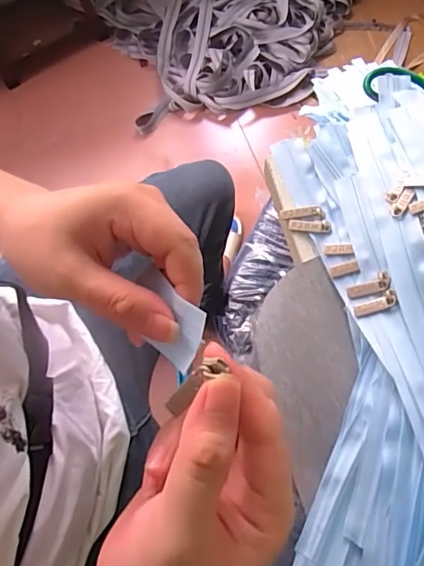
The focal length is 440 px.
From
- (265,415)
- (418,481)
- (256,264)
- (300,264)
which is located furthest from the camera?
(256,264)

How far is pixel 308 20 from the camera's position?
1.168m

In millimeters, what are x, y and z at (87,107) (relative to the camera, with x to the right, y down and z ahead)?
(-361, -535, 1268)

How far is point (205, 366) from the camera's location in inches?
8.93

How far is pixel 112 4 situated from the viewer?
1201 mm

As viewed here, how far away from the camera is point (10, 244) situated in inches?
10.38

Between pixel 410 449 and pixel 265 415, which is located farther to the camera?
pixel 410 449

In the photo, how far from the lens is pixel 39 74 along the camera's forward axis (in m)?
1.274

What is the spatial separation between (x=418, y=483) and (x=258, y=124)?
1090mm

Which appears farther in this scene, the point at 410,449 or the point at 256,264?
the point at 256,264

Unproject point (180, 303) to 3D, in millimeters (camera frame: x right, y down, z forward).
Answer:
(-14, 5, 247)

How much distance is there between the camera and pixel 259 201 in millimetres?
1126

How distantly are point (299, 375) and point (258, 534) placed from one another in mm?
176

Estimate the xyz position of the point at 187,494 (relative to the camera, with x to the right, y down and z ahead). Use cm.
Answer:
(-0.7, 8.0, 21.7)

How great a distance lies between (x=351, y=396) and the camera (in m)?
0.369

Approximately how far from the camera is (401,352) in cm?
34.1

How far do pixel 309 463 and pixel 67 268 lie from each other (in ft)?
0.812

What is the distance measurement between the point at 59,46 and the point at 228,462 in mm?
1397

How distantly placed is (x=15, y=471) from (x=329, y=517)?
8.76 inches

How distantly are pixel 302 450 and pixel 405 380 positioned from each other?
4.04 inches

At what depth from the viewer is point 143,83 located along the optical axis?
124.0 cm

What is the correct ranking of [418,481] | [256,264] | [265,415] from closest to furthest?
[265,415], [418,481], [256,264]
